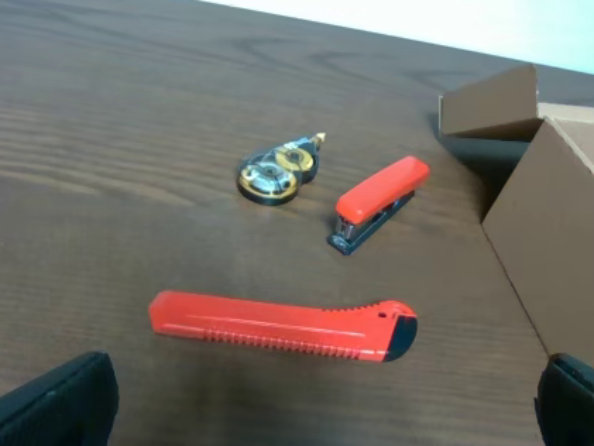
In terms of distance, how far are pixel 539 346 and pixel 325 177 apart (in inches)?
7.56

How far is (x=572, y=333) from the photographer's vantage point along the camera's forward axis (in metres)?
0.26

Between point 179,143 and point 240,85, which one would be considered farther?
point 240,85

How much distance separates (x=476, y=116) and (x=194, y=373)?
278mm

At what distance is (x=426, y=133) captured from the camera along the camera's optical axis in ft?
1.42

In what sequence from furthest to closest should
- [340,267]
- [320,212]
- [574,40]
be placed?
[574,40], [320,212], [340,267]

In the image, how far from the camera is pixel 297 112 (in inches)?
16.56

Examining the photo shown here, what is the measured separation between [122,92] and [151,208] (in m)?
0.14

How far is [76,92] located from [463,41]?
472 mm

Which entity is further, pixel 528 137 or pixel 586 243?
pixel 528 137

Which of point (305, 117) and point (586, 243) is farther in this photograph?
point (305, 117)

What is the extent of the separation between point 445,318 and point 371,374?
0.07 metres

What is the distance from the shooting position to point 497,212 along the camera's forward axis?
0.33m

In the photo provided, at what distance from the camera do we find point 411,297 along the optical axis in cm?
29.1

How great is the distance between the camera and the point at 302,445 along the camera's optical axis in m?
0.22

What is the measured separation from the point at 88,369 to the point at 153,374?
0.15 m

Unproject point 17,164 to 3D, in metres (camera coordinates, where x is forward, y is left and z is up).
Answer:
(0.320, 0.189, 0.040)

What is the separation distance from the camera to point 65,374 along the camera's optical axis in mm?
83

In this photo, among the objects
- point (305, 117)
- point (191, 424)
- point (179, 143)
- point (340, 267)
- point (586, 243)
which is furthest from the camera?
point (305, 117)

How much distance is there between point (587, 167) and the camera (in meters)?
0.25

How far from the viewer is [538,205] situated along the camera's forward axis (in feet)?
0.94

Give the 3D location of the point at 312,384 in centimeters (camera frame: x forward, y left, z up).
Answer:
(24.1, -0.8, -8.5)

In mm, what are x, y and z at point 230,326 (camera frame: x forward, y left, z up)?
(245, 35, -55)
